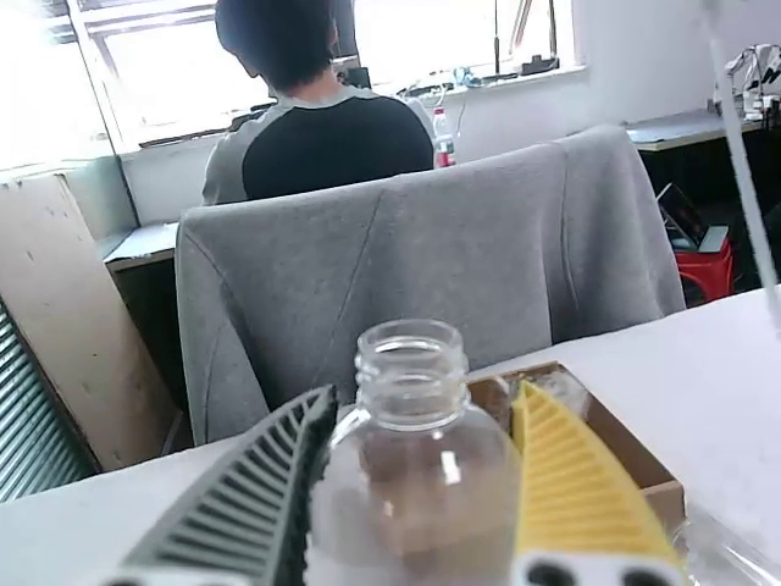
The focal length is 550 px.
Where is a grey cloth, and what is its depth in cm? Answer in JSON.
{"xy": [535, 247], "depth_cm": 55.5}
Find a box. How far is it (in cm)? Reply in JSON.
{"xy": [636, 452], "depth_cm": 36.1}
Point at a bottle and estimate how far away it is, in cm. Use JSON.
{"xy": [416, 491], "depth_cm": 10.3}
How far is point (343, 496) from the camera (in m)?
0.107
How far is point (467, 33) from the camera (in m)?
2.787
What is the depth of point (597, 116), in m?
2.876
